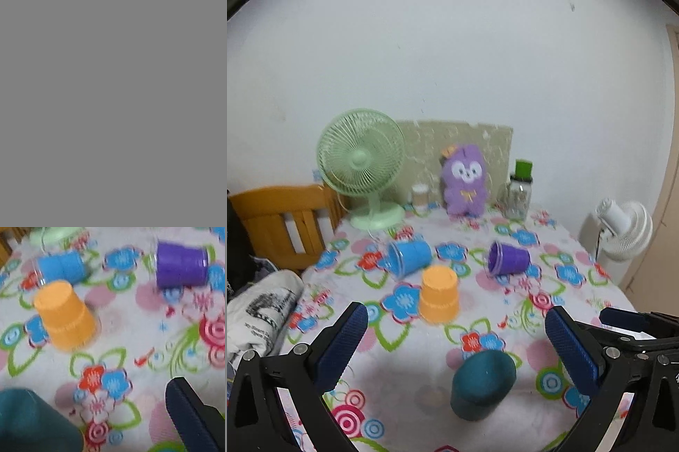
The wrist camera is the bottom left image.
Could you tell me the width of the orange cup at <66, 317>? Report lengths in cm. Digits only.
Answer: 6.2
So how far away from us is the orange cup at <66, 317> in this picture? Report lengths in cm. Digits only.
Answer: 31.1
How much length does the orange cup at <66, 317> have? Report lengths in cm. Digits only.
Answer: 9.4
